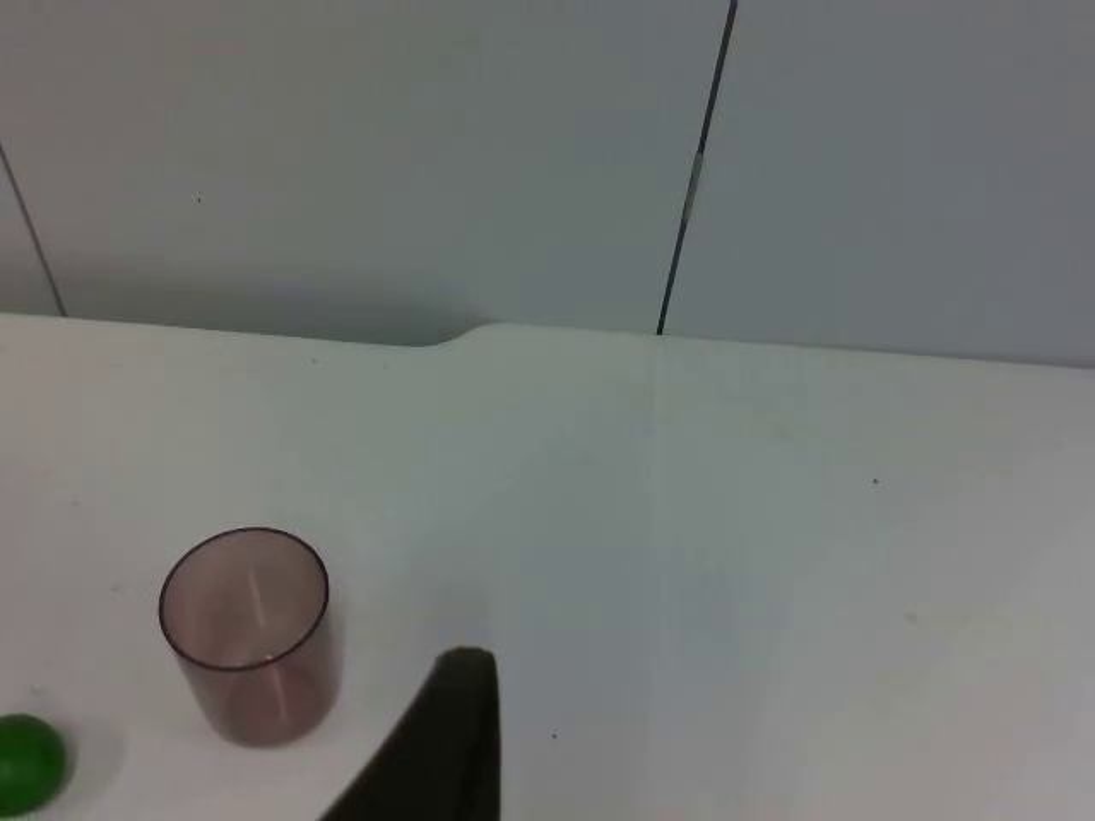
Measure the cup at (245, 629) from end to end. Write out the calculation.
Actual size: about 10.5 cm
Edges: (237, 528), (256, 745)
Size in the image = sqrt((256 - 237)^2 + (745 - 528)^2) = 218 px
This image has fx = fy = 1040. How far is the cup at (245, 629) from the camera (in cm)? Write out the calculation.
Depth = focal length * actual size / size in the image = 1040 * 10.5 / 218 = 50.1 cm
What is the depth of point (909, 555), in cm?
61.2
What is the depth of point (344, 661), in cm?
53.9
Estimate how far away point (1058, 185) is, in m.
0.612
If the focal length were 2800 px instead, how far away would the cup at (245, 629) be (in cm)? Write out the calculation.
Depth = focal length * actual size / size in the image = 2800 * 10.5 / 218 = 134.9 cm
